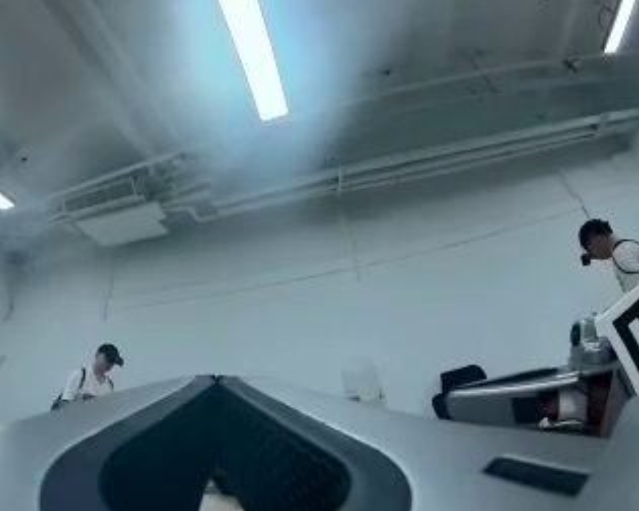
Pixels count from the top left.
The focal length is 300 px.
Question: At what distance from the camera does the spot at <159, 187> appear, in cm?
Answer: 265.4cm

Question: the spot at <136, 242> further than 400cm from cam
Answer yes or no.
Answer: No

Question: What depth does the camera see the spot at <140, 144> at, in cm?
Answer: 229.7cm

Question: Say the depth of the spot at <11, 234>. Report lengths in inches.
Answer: 96.6in

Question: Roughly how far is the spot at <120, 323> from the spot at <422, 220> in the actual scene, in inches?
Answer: 127.8in

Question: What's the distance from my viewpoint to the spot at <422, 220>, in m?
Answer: 3.045m

